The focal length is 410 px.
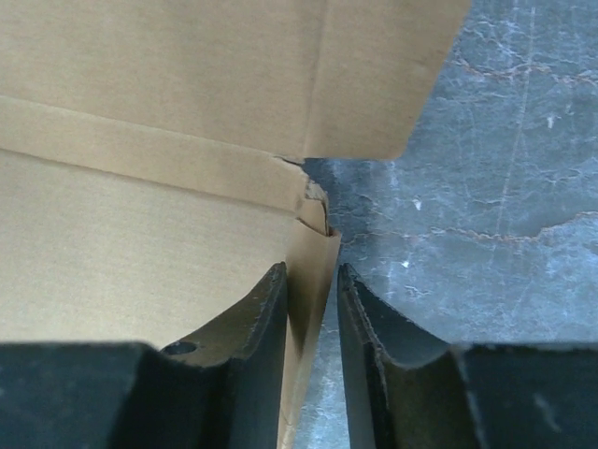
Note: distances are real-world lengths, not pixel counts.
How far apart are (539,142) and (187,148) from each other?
0.432 feet

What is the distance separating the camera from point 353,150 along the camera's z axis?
0.490 feet

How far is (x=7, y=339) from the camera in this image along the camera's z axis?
169 millimetres

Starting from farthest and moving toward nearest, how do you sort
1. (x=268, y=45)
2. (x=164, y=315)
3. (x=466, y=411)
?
1. (x=164, y=315)
2. (x=268, y=45)
3. (x=466, y=411)

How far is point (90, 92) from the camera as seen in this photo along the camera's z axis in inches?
5.89

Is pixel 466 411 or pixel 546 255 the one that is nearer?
pixel 466 411

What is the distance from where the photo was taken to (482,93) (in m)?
0.145

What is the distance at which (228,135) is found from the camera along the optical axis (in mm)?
150

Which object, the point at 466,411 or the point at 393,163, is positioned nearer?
the point at 466,411

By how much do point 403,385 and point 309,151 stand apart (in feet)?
0.373

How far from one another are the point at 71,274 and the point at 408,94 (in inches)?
5.80

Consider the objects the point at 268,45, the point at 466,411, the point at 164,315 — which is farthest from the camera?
the point at 164,315

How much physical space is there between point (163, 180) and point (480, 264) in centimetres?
12.7

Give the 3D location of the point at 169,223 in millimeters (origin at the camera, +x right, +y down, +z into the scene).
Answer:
(-50, -1, 158)

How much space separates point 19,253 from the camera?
163mm

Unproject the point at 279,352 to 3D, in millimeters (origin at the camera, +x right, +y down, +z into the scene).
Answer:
(-6, 38, 119)

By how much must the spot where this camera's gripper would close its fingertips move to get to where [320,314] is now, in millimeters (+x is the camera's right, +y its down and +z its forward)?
(3, 17, 2)

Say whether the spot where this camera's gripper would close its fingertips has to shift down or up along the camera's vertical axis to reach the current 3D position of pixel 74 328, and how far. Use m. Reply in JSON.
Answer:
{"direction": "down", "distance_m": 0.025}

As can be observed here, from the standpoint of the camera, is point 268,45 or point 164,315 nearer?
point 268,45

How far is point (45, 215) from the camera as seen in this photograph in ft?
0.525

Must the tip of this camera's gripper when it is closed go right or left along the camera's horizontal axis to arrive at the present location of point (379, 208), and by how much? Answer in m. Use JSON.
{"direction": "right", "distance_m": 0.026}

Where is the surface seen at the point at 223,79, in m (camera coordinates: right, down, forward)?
(-0.027, -0.052, 0.146)

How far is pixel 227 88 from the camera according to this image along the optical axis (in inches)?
5.77

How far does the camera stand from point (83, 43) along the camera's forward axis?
0.479ft

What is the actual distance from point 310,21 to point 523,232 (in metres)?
0.112

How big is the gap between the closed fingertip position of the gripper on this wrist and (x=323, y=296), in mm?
10

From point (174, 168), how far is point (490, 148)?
0.119 meters
